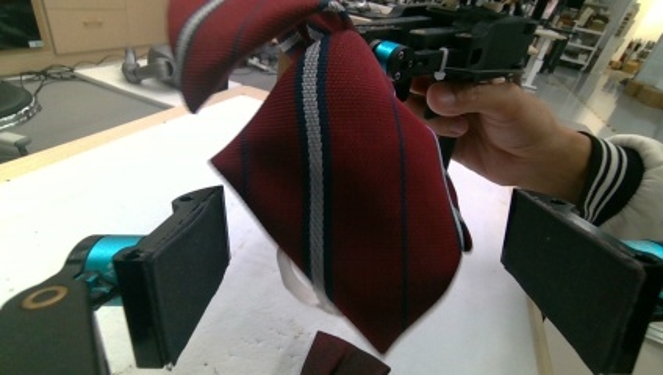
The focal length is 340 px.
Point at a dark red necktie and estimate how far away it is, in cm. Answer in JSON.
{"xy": [330, 164], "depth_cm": 10.3}
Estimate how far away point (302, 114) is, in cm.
10.2
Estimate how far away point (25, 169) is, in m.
0.383
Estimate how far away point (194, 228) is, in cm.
7.5
